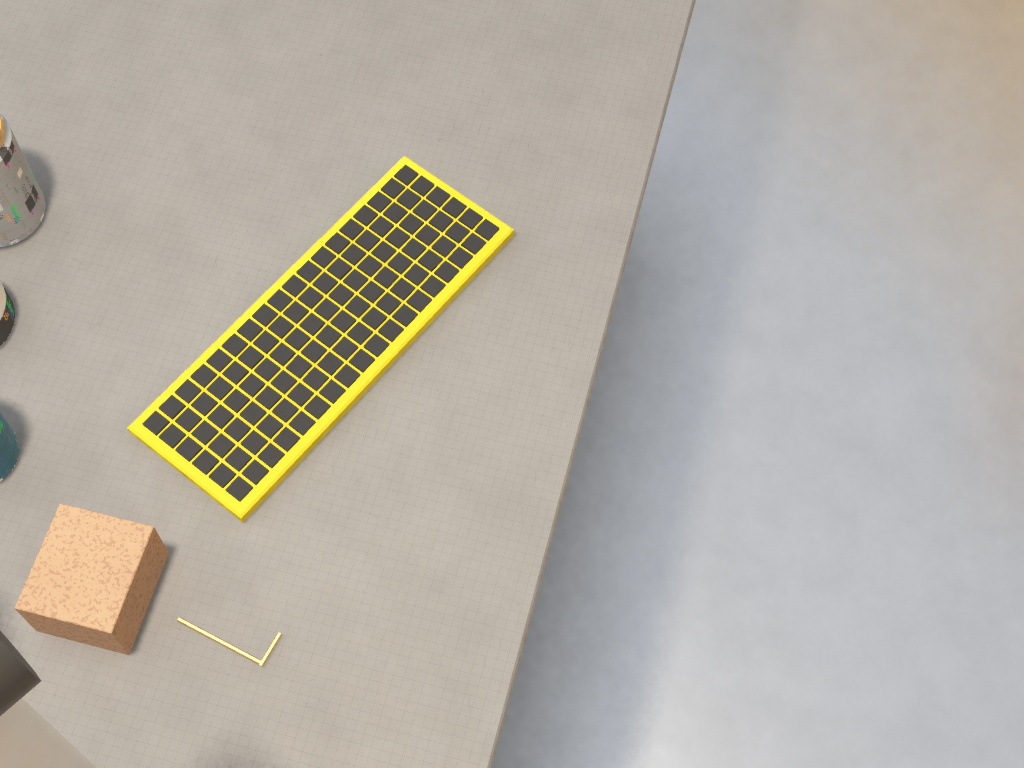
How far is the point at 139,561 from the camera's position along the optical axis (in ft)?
3.516

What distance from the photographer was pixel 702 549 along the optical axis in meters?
1.797

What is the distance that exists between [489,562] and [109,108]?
1.913ft

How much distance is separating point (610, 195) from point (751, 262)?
2.414 ft

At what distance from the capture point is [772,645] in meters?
1.742

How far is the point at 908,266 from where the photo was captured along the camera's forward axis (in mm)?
1996

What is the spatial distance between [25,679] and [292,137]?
0.806 m

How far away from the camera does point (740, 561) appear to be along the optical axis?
1.791 meters

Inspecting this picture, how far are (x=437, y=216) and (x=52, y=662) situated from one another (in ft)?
1.642

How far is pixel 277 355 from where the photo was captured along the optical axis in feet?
3.943

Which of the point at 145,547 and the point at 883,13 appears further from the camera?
the point at 883,13

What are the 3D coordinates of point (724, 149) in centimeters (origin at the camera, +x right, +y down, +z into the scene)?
(31.5, -34.8, 208.4)

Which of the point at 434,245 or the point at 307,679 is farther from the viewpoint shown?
the point at 434,245

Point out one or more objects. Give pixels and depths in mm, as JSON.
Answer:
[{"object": "hex key", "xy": [231, 646], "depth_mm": 1099}, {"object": "box", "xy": [93, 579], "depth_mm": 1064}]

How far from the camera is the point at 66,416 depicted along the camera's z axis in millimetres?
1191

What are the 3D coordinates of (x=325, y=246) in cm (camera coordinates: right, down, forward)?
(-16.7, -12.3, 125.6)

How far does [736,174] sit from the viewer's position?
6.770 feet

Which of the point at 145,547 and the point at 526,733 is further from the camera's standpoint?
the point at 526,733
